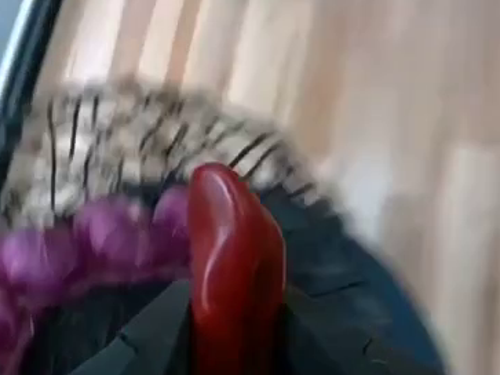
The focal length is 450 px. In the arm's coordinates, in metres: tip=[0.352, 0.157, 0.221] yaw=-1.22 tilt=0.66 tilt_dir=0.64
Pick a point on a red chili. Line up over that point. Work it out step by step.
Red chili: at (234, 270)
Going straight down, the gripper lands at: (238, 302)
Error right in the image ~ 0.004 m
Error up in the image ~ 0.002 m
Image right, in the arm's axes = (cos(yaw), sin(yaw)) = (cos(-1.22), sin(-1.22)) = (0.344, -0.939)
Image up, in the arm's axes = (-sin(yaw), cos(yaw)) = (0.939, 0.344)
Move = error right * image right + error up * image up = 0.004 * (0.344, -0.939) + 0.002 * (0.939, 0.344) = (0.003, -0.003) m
New position = tip + move = (0.352, 0.157) + (0.003, -0.003) = (0.355, 0.154) m
Distance to move = sqrt(0.003**2 + (-0.003)**2) = 0.004 m
Lined up already (within 0.02 m)? 0.004 < 0.02, so yes
